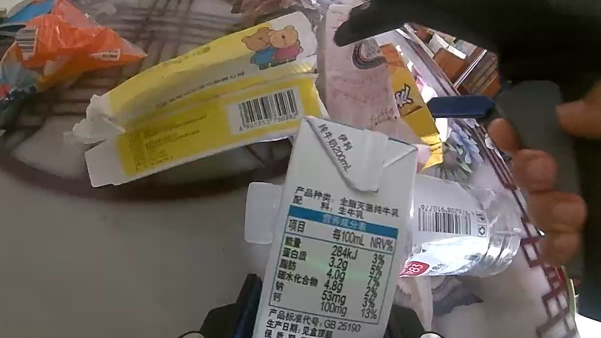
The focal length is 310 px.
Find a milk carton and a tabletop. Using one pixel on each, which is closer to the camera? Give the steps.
Milk carton: at (322, 291), depth: about 8.6 cm
Tabletop: at (62, 271), depth: about 11.2 cm
Depths: 8.6 < 11.2
Answer: milk carton
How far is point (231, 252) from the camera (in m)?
0.158
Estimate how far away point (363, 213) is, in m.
0.089
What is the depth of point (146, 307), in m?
0.124
